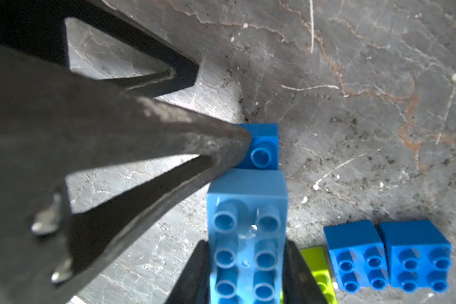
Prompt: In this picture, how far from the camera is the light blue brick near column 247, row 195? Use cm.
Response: 8.5 centimeters

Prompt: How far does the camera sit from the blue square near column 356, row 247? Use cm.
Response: 13.2 centimeters

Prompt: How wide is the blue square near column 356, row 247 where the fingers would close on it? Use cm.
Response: 3.2 centimeters

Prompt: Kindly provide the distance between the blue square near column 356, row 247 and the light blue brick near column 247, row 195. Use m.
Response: 0.092 meters

